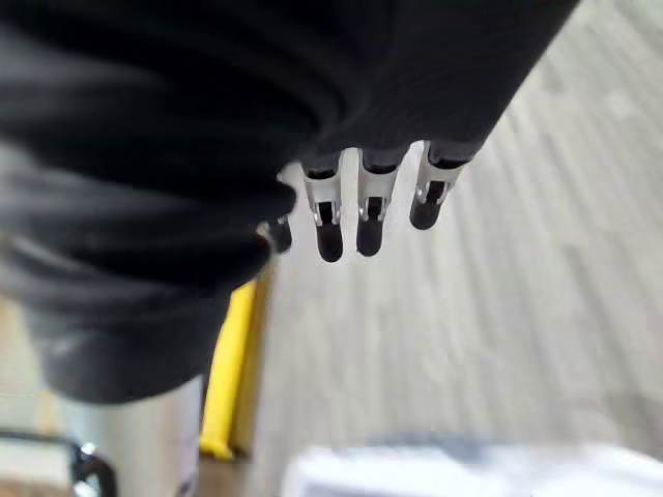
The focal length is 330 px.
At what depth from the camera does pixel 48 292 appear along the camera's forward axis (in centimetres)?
7.6

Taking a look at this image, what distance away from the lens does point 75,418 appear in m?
0.107

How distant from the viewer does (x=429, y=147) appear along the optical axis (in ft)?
0.381

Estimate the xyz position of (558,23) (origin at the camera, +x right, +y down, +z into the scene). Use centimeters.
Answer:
(4.7, -4.7, 6.4)

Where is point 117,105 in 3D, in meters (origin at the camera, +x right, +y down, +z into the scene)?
(-0.036, -0.029, 0.060)

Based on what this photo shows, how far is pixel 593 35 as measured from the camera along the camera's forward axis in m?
0.711

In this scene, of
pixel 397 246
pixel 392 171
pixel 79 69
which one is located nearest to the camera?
pixel 79 69

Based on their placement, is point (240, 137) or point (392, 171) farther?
point (392, 171)

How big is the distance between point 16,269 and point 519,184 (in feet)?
2.853

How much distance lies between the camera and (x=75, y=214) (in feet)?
0.231

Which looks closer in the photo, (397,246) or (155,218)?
(155,218)

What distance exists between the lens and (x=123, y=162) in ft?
0.225

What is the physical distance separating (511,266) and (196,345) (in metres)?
0.755

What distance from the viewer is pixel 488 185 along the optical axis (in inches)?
31.72

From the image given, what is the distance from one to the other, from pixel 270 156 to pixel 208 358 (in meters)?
0.071

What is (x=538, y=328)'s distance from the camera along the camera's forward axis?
633mm

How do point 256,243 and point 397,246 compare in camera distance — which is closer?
point 256,243

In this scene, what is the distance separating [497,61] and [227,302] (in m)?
0.091

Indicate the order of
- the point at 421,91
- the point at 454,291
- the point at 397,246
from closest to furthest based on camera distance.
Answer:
the point at 421,91, the point at 454,291, the point at 397,246

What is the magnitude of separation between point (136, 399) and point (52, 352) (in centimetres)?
2.7

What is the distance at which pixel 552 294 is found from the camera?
63.1 cm

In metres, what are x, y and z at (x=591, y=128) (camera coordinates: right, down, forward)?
(0.551, -0.274, 0.662)

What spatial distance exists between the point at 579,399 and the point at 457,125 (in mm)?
666
